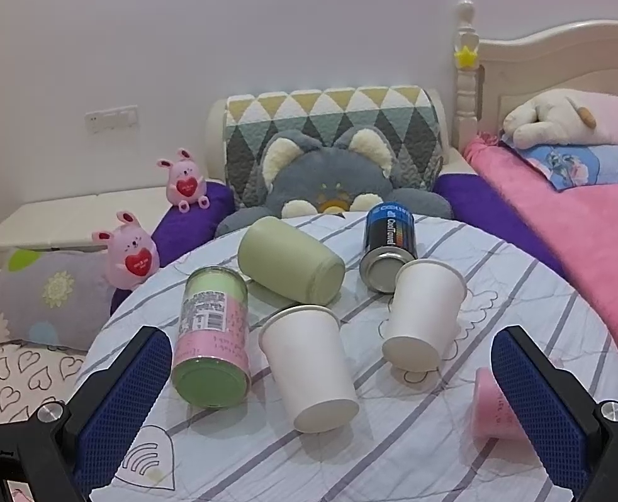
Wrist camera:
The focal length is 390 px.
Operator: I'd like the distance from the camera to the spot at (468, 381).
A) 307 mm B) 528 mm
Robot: A
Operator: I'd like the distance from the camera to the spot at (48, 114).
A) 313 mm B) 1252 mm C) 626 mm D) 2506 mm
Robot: B
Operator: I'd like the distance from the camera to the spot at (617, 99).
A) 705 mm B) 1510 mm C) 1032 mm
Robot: C
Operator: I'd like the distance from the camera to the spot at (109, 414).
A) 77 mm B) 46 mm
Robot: A
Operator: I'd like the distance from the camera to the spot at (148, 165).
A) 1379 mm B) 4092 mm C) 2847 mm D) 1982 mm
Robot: A
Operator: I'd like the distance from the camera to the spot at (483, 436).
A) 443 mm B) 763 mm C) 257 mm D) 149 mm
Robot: C
